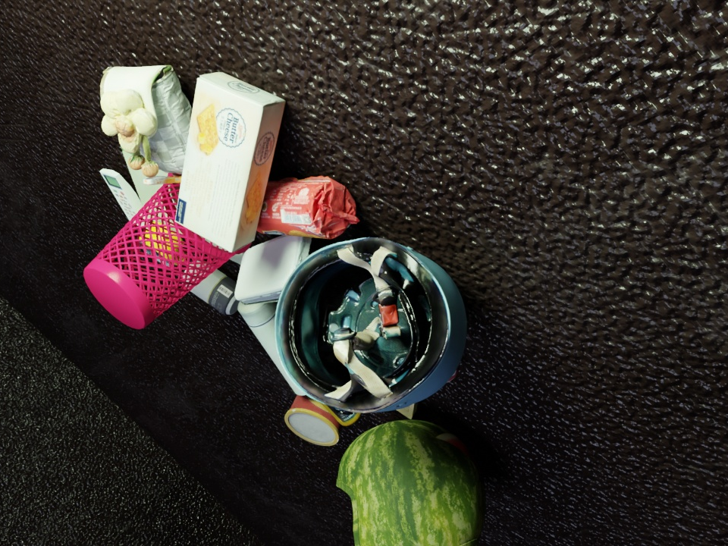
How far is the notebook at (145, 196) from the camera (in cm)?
122.5
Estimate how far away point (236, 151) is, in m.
0.879
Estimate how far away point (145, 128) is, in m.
0.929
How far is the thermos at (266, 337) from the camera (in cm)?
130.8
